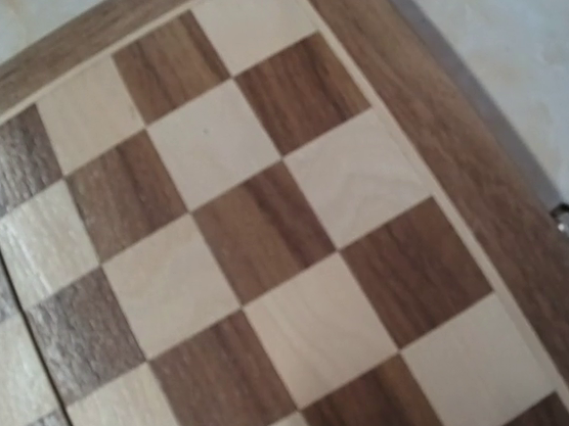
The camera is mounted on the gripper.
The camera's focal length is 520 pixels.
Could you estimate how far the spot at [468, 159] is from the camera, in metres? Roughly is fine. 0.14
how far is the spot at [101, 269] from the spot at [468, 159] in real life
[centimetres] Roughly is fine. 11
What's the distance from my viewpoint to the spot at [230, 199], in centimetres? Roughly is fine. 14
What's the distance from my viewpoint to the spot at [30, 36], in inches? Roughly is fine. 8
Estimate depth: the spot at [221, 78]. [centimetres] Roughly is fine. 15
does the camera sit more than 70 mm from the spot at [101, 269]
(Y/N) Y
